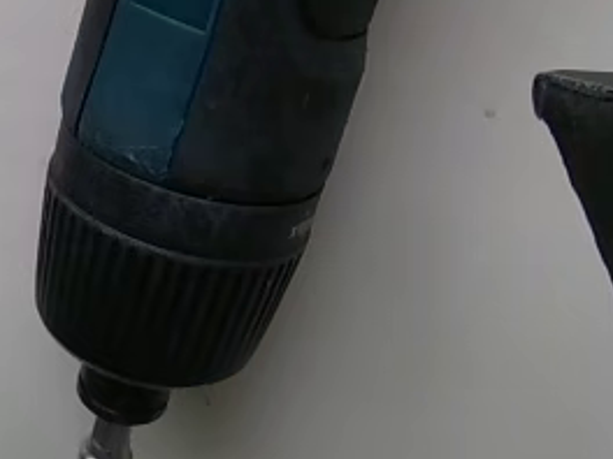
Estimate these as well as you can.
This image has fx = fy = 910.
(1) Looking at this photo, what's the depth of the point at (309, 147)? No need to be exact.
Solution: About 0.12 meters.
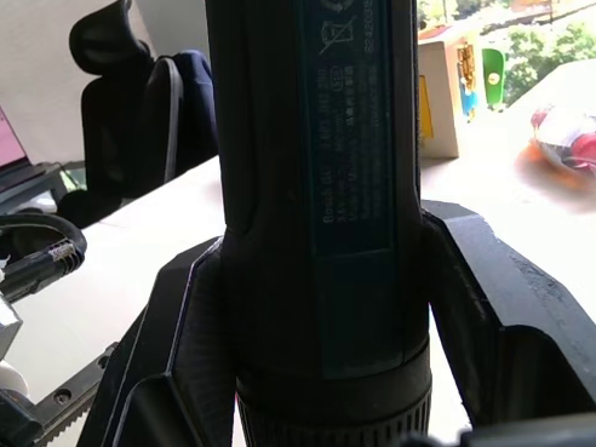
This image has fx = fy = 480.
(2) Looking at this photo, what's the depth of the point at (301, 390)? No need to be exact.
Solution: About 0.08 meters.
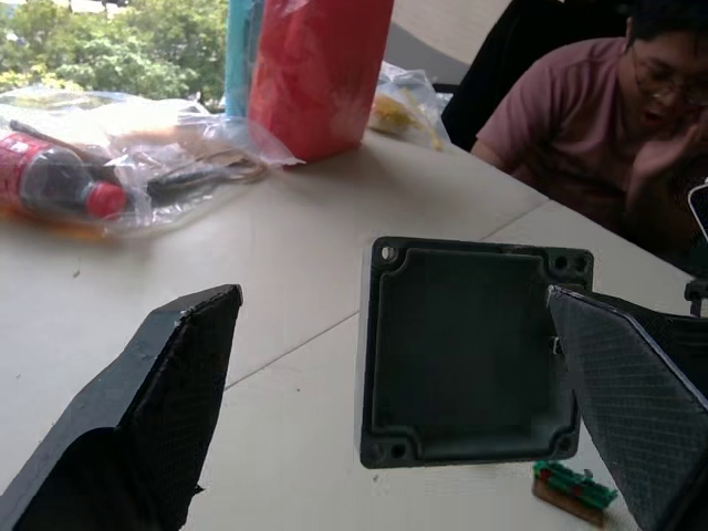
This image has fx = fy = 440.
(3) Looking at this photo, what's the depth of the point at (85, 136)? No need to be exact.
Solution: About 0.38 meters.
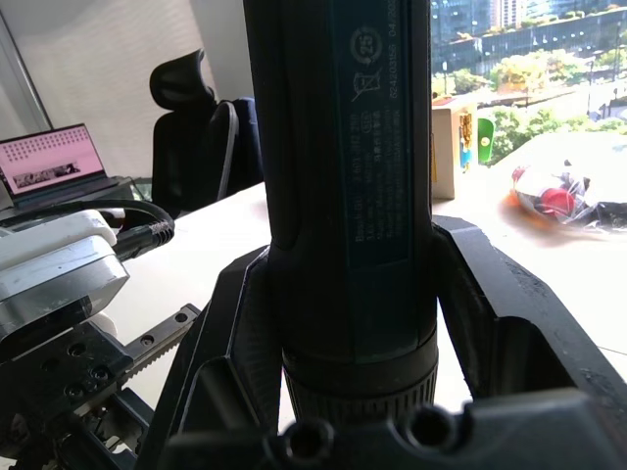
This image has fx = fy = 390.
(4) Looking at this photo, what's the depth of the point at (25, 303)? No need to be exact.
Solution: About 0.11 meters.
